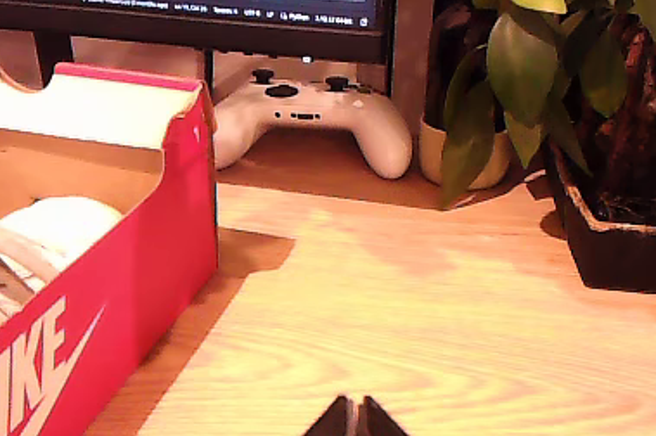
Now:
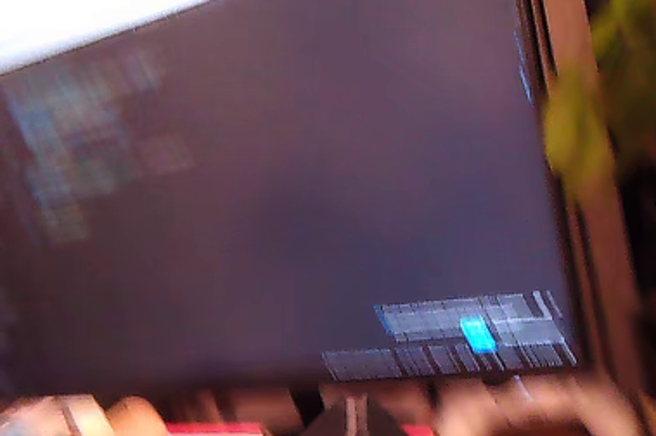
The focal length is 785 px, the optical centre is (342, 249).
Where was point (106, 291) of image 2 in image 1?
out of view
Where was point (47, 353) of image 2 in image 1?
out of view
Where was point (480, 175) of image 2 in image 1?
out of view
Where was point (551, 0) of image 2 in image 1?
out of view
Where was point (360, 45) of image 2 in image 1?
out of view
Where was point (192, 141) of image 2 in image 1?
out of view
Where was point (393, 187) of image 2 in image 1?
out of view
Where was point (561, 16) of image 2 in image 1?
out of view
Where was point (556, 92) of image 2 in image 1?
out of view
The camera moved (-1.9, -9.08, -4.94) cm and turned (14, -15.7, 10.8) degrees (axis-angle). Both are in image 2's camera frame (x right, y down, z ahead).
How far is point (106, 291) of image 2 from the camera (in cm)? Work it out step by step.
Match in image 1: out of view, so can't triangulate
Depth by eye ≈ 63.8 cm
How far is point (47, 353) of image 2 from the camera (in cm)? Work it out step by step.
Match in image 1: out of view, so can't triangulate
Depth by eye ≈ 68.9 cm
